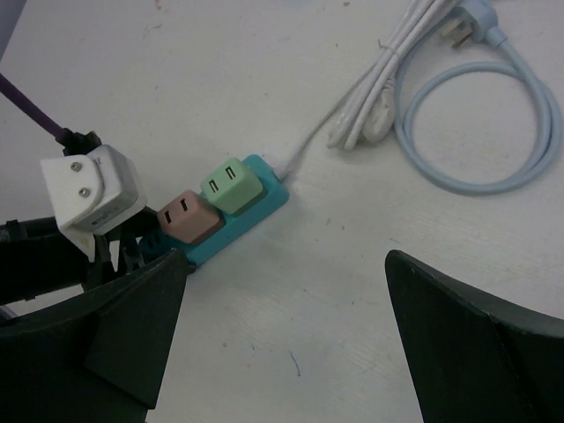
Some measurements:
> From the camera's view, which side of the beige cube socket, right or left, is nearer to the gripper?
Right.
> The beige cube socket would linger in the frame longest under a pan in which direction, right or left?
Left.
